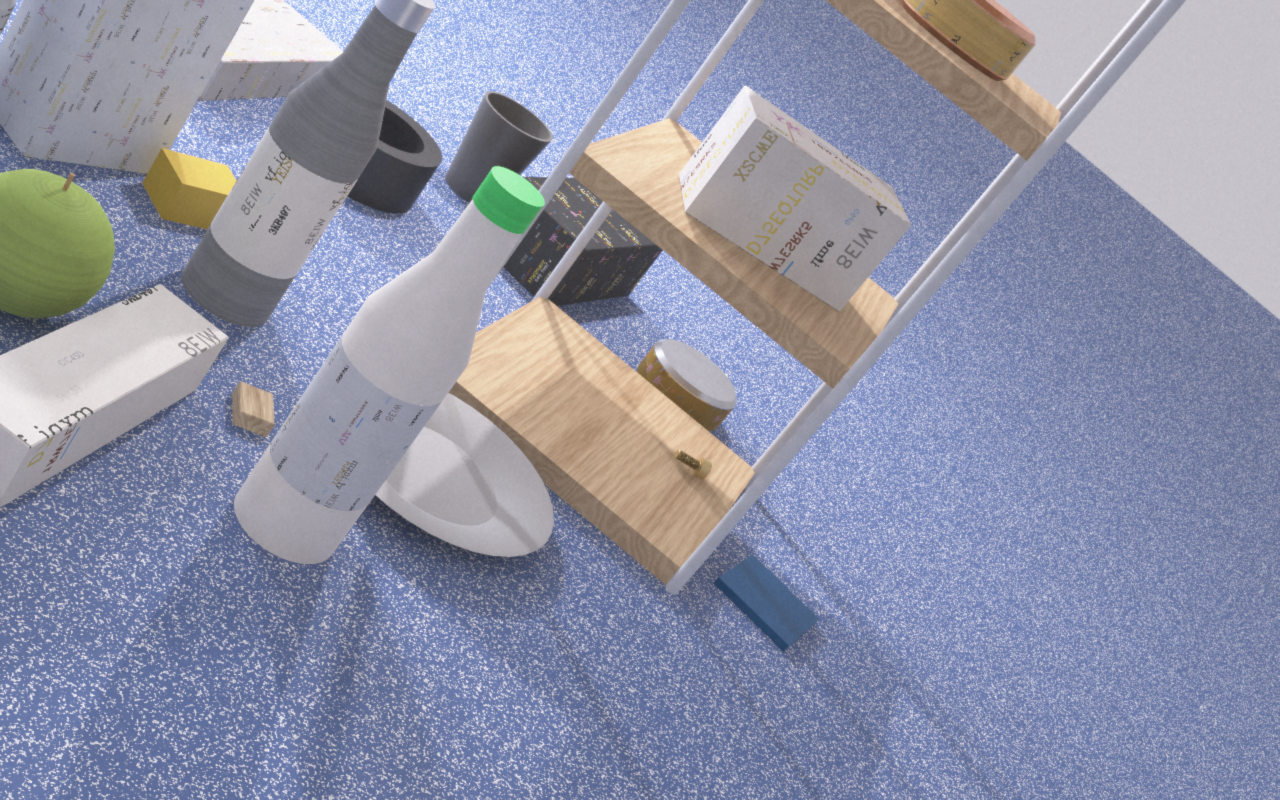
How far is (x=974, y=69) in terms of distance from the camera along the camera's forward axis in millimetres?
903

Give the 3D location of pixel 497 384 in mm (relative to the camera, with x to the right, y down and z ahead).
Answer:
(-99, -11, 1032)

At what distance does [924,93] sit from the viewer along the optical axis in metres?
3.83

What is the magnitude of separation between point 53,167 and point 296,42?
0.36 m

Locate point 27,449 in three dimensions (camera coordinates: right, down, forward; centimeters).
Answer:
(-27.0, 2.2, 65.3)

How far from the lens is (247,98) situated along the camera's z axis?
1.19 meters

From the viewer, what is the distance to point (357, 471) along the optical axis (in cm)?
74.6

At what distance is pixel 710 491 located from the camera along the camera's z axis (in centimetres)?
110.9

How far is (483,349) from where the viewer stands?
3.481ft

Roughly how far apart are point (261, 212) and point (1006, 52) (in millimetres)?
462

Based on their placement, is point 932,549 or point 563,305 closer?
point 563,305

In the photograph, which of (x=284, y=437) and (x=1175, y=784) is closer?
(x=284, y=437)

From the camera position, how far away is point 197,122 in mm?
1104

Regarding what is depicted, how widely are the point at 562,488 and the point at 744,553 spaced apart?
177 mm

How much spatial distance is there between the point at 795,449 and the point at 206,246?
0.39 meters

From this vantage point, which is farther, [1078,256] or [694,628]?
[1078,256]

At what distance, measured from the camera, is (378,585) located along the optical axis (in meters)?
0.80
